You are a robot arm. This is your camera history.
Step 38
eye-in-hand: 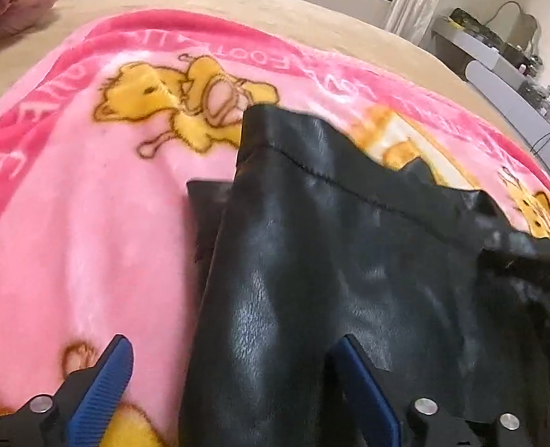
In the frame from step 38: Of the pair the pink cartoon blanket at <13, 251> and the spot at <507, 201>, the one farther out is the spot at <507, 201>.
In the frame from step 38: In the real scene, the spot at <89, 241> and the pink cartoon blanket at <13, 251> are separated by 5 cm, point to point.
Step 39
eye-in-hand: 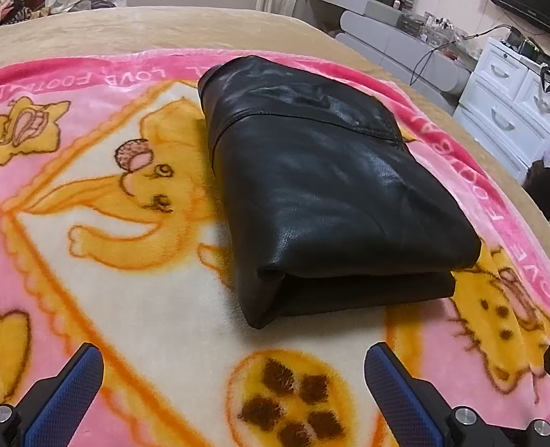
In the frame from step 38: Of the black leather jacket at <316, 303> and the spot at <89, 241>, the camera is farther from the spot at <89, 241>.
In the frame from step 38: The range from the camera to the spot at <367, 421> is 8 cm.
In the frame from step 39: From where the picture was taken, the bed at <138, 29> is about 83 cm away.
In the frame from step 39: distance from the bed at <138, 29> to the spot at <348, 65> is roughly 66 cm
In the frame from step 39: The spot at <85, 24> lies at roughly 90 cm from the camera.
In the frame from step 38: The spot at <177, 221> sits 19 cm from the camera.
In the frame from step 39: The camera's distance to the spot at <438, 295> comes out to 27 cm.
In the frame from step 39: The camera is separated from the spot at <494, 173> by 59 cm.
